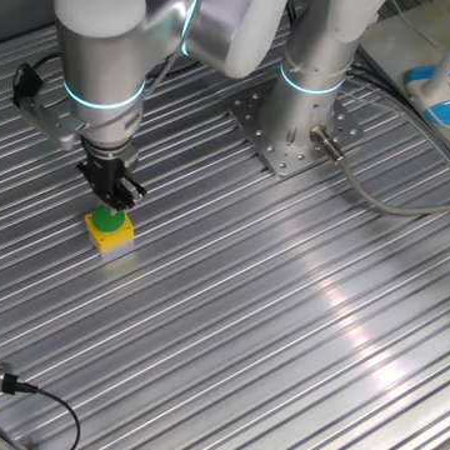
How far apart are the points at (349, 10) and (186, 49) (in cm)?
35.8
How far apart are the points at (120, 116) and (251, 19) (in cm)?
19.4
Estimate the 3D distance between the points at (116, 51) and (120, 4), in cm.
5.9
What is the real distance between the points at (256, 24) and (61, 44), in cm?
21.7
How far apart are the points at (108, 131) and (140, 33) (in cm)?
14.9
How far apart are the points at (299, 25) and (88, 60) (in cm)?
52.2
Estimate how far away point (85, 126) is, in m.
0.73
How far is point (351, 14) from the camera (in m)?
0.91
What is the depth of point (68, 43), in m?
0.62
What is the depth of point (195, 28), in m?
0.66
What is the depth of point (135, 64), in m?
0.66
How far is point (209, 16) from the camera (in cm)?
64.8
